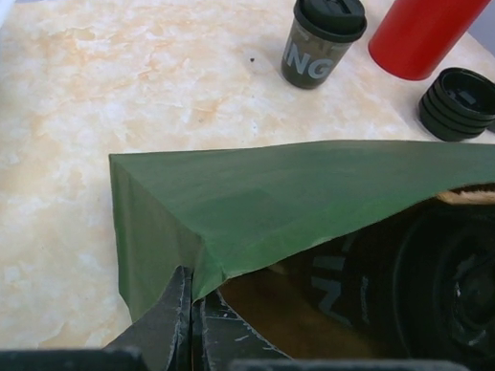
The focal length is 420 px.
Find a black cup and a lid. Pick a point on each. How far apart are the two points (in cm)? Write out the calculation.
Black cup: at (330, 18), depth: about 46.2 cm
Lid: at (463, 101), depth: about 54.0 cm
Offset in the image plane: about 21.4 cm
Depth offset = 54.0 - 46.2 = 7.8 cm
Total distance = sqrt(offset in the image plane^2 + depth offset^2) = sqrt(21.4^2 + 7.8^2) = 22.8 cm
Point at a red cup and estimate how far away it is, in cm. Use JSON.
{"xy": [423, 26], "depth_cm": 54.9}
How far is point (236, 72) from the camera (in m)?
0.553
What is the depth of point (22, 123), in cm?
44.9
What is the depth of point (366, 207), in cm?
12.9
